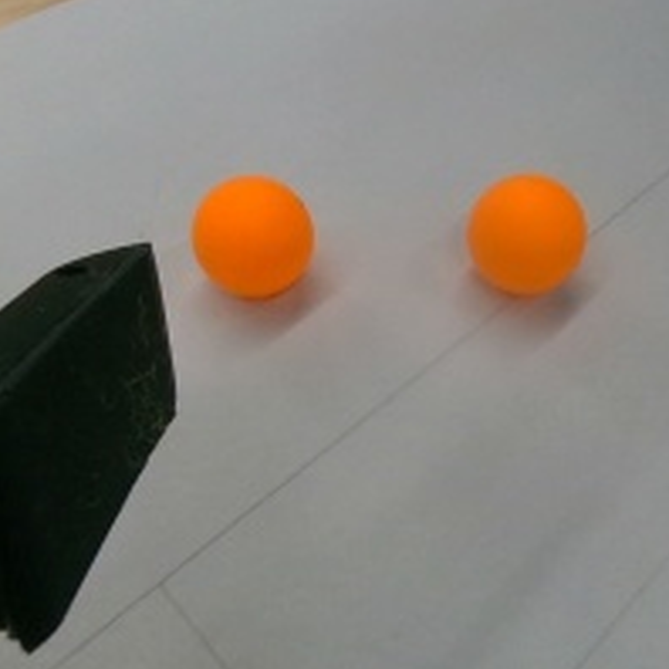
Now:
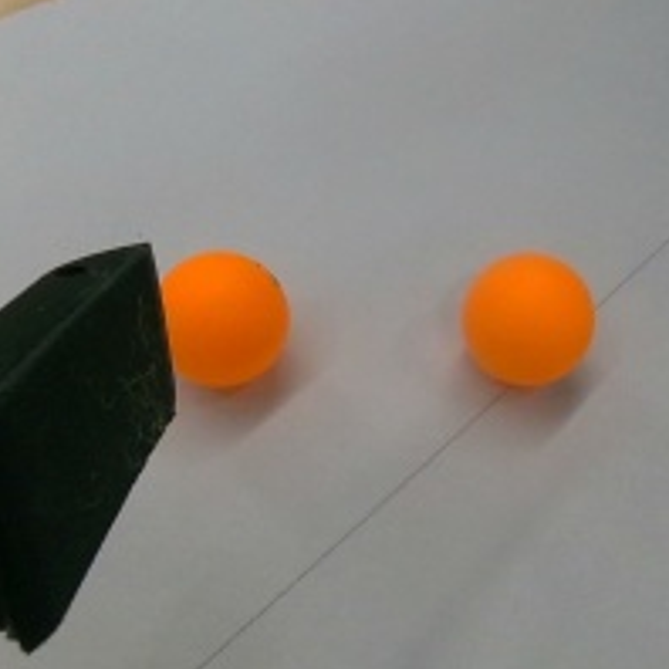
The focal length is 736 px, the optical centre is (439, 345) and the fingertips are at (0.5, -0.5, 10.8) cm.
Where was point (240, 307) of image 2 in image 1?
[269, 226]
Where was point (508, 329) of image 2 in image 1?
[509, 242]
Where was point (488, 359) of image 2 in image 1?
[491, 269]
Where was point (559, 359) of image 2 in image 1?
[555, 269]
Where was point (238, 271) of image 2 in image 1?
[268, 194]
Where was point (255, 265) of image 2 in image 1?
[283, 188]
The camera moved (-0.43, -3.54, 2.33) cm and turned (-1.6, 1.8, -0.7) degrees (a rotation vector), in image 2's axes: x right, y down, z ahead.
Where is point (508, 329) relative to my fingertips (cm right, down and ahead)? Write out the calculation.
Match in image 1: (509, 242)
Lens distortion: small
With the camera's turn undone = (509, 242) rotated by (1.6, -1.8, 0.7) degrees = (487, 222)
Shift in y = 222 − 329 = -107 px
Pixels from centre = 222 − 345 = -123 px
Depth = (focal length × move down − pixels from centre × move ahead) / shift = (736 × (-3.54) − (-123) × 2.33) / (-107) = (-2605.44 − (-286.59)) / (-107) = -2318.85 / (-107) = 21.7 cm
Right of the camera = (x − centre x) × depth / focal length = (508 − 439) × 21.7 / 736 = 2.0 cm
Down from the camera = (y − centre y) × depth / focal length = (329 − 345) × 21.7 / 736 = -0.5 cm
From the fingertips = (right, down, depth) − fingertips = (2.0, -0.5, 21.7) − (0.5, -0.5, 10.8) = (1.5, 0.0, 10.9) cm
Between the fingers? no
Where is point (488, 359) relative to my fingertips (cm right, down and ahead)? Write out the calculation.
Match in image 1: (491, 269)
Lens distortion: small
With the camera's turn undone = (491, 269) rotated by (1.6, -1.8, 0.7) degrees = (469, 249)
Shift in y = 249 − 359 = -110 px
Pixels from centre = 249 − 345 = -96 px
Depth = (focal length × move down − pixels from centre × move ahead) / shift = (736 × (-3.54) − (-96) × 2.33) / (-110) = (-2605.44 − (-223.68)) / (-110) = -2381.76 / (-110) = 21.7 cm
Right of the camera = (x − centre x) × depth / focal length = (488 − 439) × 21.7 / 736 = 1.4 cm
Down from the camera = (y − centre y) × depth / focal length = (359 − 345) × 21.7 / 736 = 0.4 cm
From the fingertips = (right, down, depth) − fingertips = (1.4, 0.4, 21.7) − (0.5, -0.5, 10.8) = (0.9, 0.9, 10.9) cm
Between the fingers? no
